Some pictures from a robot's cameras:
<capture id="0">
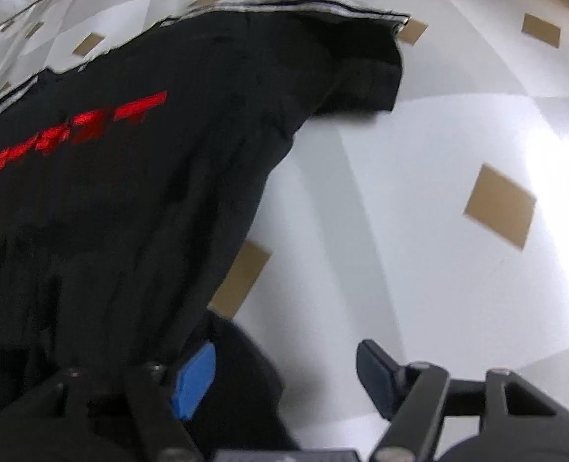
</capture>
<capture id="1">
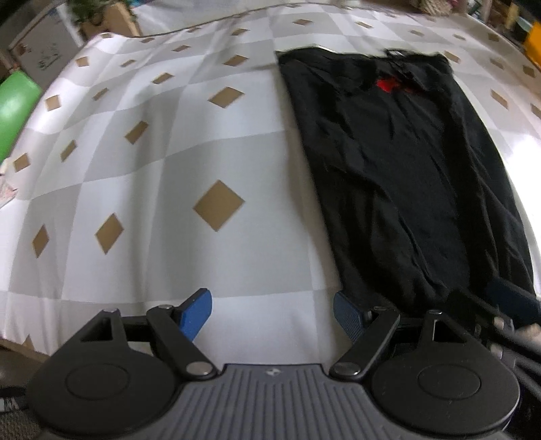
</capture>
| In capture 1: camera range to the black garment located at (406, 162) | 24.0 centimeters. |
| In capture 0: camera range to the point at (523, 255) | 18.6 centimeters. |
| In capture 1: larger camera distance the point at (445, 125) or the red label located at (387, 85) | The red label located at (387, 85). |
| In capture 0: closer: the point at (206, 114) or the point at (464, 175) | The point at (464, 175). |
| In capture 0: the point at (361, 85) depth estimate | 23.5 centimeters. |
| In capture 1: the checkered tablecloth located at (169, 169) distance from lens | 29.2 centimeters. |
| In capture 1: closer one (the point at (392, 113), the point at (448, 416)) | The point at (448, 416). |
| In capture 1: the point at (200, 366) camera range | 6.0 centimeters. |
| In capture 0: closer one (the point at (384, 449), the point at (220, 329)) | The point at (384, 449). |
